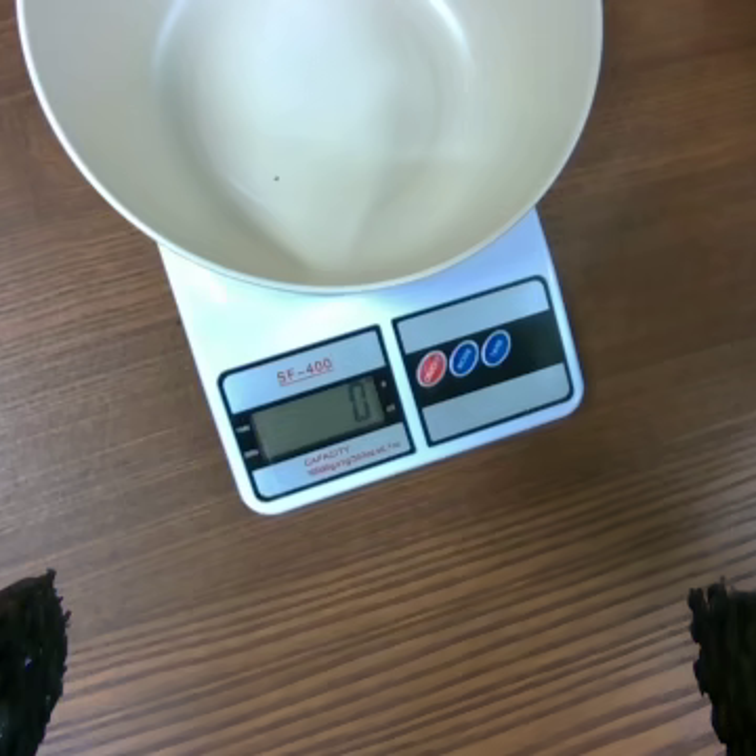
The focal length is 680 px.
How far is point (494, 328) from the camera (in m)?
0.284
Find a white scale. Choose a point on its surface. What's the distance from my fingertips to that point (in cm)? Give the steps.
Where the fingertips would meet: pixel (390, 621), depth ~ 9.5 cm
White scale: pixel (364, 385), depth ~ 27.7 cm
Forward = object depth - fingertip depth = 27.7 - 9.5 = 18.2 cm
Right of the fingertips ~ -1.2 cm
Down from the fingertips ~ -3.2 cm
Total distance = sqrt(forward**2 + right**2 + down**2) = sqrt(18.2**2 + (-1.2)**2 + (-3.2)**2) = 18.5 cm
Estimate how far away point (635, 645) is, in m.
0.314
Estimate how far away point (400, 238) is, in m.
0.252
